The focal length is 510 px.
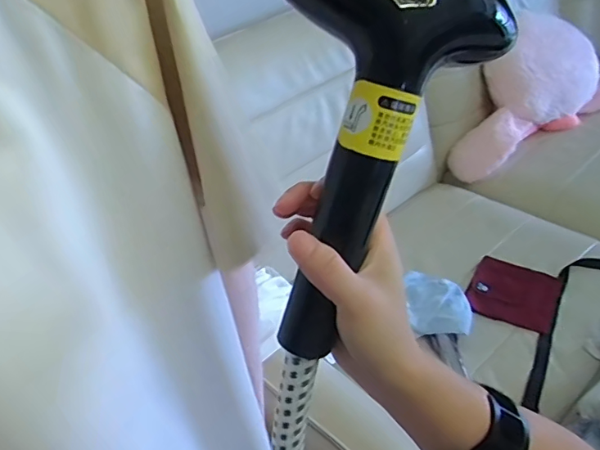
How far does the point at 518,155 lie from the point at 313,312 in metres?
1.24

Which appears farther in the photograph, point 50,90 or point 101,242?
point 101,242

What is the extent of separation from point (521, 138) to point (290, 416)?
1294mm

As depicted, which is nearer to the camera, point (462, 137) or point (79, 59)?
point (79, 59)

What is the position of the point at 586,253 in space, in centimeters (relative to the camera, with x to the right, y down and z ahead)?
(65.8, 6.5, 116.8)

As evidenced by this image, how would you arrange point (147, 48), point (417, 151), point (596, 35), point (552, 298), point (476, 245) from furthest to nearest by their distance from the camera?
1. point (596, 35)
2. point (417, 151)
3. point (476, 245)
4. point (552, 298)
5. point (147, 48)

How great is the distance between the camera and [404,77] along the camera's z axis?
10.72 inches

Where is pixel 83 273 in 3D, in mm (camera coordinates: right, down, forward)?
(-138, 31, 326)

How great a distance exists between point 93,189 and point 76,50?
0.275 feet

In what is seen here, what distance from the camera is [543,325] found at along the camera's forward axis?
1.01m

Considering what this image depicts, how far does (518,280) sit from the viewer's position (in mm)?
1110

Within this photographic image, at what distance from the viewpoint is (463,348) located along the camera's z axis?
99.5 centimetres

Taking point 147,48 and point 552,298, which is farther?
point 552,298

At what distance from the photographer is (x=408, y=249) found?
1.37 meters

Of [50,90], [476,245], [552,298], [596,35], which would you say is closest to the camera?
[50,90]

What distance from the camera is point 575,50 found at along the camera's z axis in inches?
55.36

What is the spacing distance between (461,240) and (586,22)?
3.996ft

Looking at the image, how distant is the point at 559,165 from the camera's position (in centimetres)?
136.1

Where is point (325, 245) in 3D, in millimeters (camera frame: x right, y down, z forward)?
(14, 12, 279)

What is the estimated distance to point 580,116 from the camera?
151.2cm

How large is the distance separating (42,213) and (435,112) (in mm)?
1294

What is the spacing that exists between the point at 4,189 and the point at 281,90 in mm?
827

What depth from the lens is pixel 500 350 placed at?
3.204 feet
